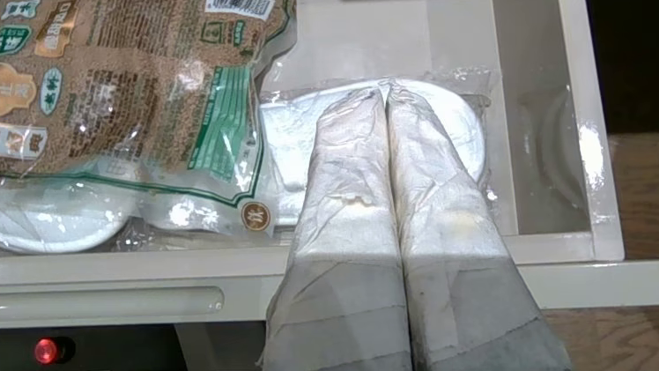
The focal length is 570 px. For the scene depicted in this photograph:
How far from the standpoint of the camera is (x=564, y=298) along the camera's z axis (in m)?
0.307

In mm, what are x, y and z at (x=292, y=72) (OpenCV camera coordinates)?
(-33, -99, 495)

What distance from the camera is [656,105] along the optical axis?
87.4 centimetres

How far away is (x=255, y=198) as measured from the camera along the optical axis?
427 mm

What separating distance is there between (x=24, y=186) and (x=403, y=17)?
0.338 metres

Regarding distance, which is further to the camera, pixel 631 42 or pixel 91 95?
pixel 631 42

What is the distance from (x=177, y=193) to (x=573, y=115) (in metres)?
0.272

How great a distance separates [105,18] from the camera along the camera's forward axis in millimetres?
453

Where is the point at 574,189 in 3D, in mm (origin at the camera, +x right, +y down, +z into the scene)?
(143, 2, 331)

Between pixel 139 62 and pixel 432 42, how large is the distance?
0.805ft

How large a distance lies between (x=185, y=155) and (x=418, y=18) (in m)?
0.234

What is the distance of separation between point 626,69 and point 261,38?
68.5 centimetres

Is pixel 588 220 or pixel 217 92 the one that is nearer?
pixel 588 220

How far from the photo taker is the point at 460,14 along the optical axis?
0.488 meters

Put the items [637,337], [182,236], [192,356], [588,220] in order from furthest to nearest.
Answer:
1. [637,337]
2. [192,356]
3. [182,236]
4. [588,220]

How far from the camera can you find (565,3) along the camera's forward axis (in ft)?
1.063

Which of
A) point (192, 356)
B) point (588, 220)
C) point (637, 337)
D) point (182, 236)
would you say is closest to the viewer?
point (588, 220)

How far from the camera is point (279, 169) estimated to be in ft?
1.438

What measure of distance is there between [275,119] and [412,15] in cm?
15.9

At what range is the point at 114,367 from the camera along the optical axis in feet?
1.997

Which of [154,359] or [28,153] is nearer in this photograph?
[28,153]

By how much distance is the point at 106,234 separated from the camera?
1.394 ft

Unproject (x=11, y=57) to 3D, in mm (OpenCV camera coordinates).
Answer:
(-255, -102, 449)
